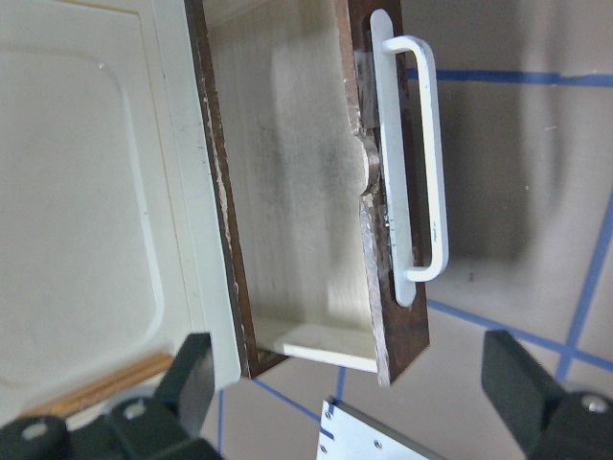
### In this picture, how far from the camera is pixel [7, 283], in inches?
10.1 inches.

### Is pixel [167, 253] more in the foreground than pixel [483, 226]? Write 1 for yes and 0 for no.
1

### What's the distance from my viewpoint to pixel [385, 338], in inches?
12.2 inches.

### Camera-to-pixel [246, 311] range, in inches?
14.6 inches.

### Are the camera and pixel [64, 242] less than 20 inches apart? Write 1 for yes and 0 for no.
1

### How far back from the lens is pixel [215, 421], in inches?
31.9 inches.

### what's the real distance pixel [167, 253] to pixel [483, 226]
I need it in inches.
11.6 inches.

